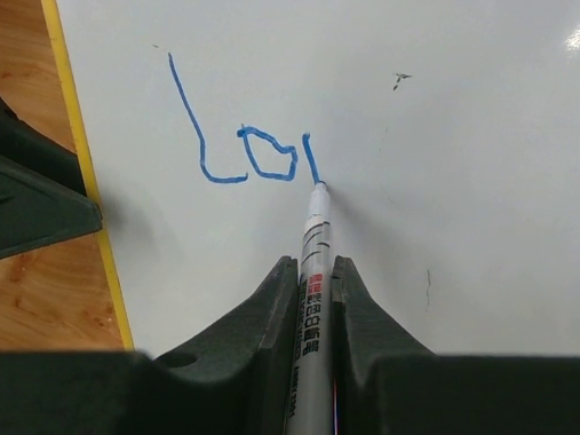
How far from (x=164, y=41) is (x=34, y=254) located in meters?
0.297

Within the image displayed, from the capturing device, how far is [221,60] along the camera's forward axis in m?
0.183

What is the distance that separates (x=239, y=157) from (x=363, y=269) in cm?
7.0

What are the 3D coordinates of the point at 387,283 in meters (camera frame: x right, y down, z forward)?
(0.043, 0.028, 0.211)

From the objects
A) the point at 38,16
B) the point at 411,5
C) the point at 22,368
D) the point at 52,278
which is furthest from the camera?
the point at 38,16

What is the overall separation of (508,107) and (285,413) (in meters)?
0.127

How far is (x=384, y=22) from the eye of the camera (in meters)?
0.162

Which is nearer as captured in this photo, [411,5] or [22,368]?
[22,368]

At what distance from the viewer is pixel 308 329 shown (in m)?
0.111

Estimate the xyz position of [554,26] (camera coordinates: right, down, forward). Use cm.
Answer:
(8.5, -6.2, 14.9)

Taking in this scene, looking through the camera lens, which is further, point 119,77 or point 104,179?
point 104,179

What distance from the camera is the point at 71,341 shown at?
380 millimetres

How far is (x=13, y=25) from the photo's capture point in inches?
21.11

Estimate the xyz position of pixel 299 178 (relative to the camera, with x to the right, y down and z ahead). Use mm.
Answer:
(4, -16, 197)

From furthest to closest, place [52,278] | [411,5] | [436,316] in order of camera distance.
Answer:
[52,278] > [436,316] > [411,5]

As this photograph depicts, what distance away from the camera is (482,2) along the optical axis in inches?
5.96

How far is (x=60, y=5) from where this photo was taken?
0.614 feet

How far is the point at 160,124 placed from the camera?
201 mm

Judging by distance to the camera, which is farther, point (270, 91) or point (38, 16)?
point (38, 16)

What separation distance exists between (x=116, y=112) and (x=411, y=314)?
0.150 metres

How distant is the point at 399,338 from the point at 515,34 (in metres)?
0.119

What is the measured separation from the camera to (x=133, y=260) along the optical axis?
9.35 inches

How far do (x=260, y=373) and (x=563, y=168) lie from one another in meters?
0.146
